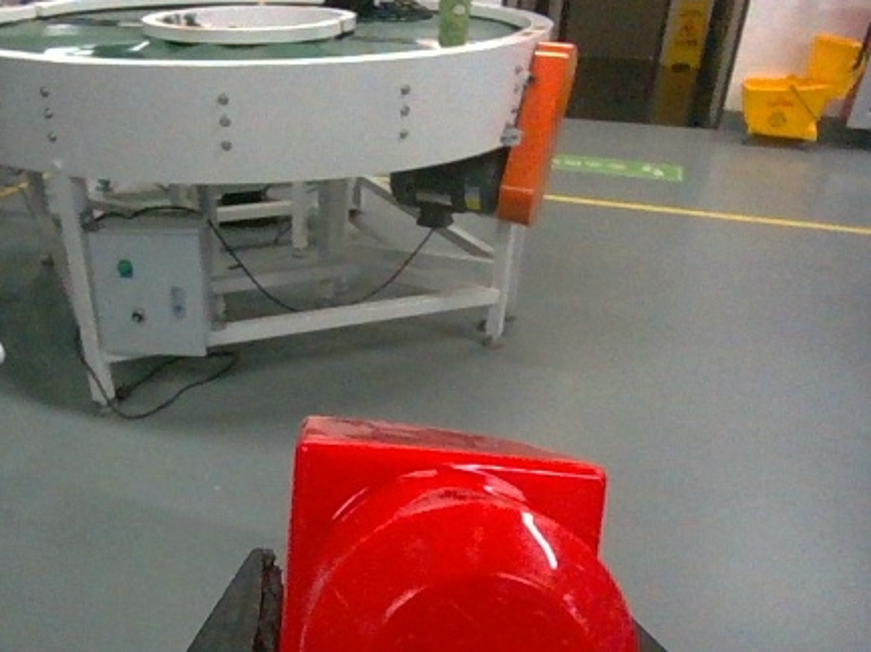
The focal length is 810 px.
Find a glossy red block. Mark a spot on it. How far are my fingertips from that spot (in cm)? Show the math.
Where the fingertips would meet: at (399, 600), depth ≈ 10.1 cm
Glossy red block: at (461, 642), depth ≈ 6.3 cm
Ahead = object depth − fingertip depth = 6.3 − 10.1 = -3.8 cm
Right of the fingertips ≈ 0.1 cm
Down from the fingertips ≈ -0.5 cm
Total distance = √(ahead² + right² + down²) = √((-3.8)² + 0.1² + (-0.5)²) = 3.8 cm
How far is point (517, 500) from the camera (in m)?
0.079
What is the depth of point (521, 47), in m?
1.890
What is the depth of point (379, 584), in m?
0.066
